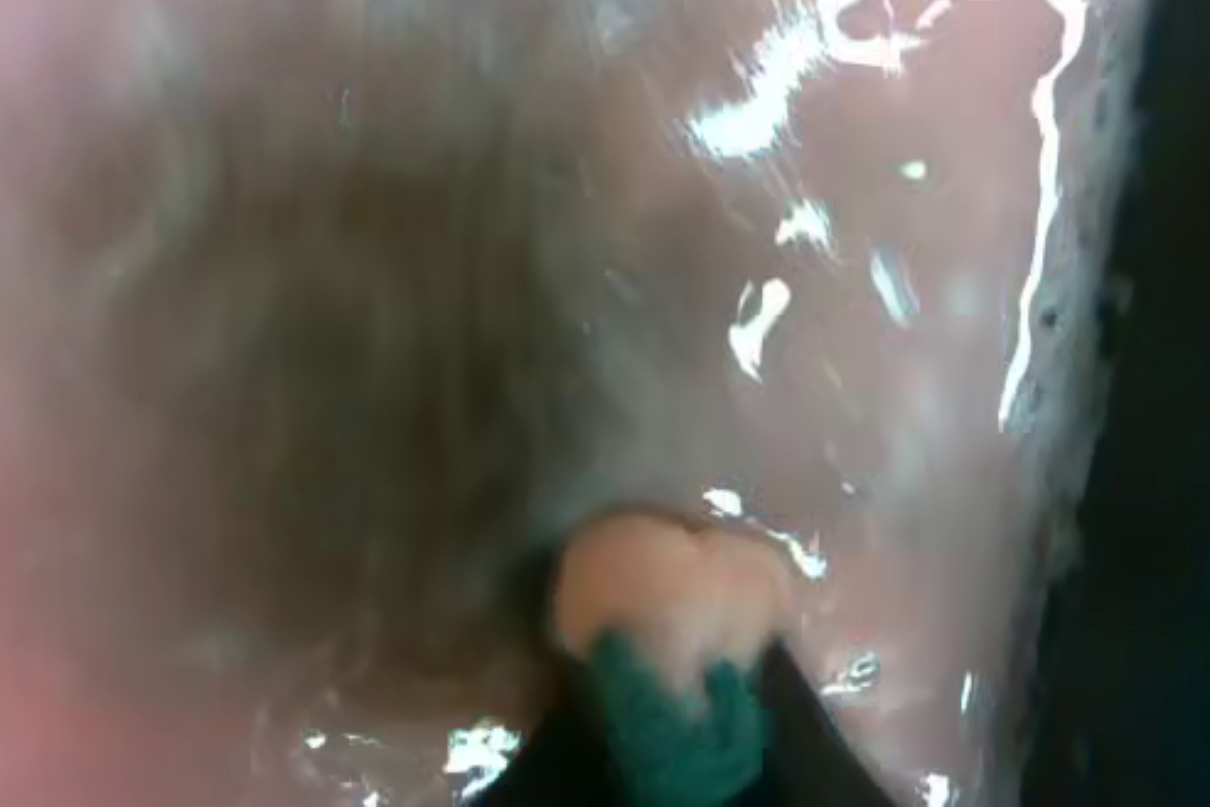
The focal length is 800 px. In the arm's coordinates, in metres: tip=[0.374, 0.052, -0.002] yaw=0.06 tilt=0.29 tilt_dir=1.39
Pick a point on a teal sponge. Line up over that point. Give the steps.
Teal sponge: pixel (665, 707)
Spot straight below the gripper: (677, 649)
Offset right in the picture: about -0.002 m
Offset up in the picture: about 0.009 m (measured parallel to the ground, though from here the point appears below the landing spot)
Picture right, in the arm's axes = (cos(yaw), sin(yaw)) = (cos(0.06), sin(0.06)) = (0.998, 0.060)
Picture up, in the arm's axes = (-sin(yaw), cos(yaw)) = (-0.060, 0.998)
Move = offset right * picture right + offset up * picture up = -0.002 * (0.998, 0.060) + 0.009 * (-0.060, 0.998) = (-0.003, 0.009) m
Target = tip + move = (0.374, 0.052) + (-0.003, 0.009) = (0.371, 0.061) m
Distance to move = sqrt((-0.003)^2 + 0.009^2) = 0.009 m
Already lined up (within 0.02 m)? 0.009 < 0.02, so yes
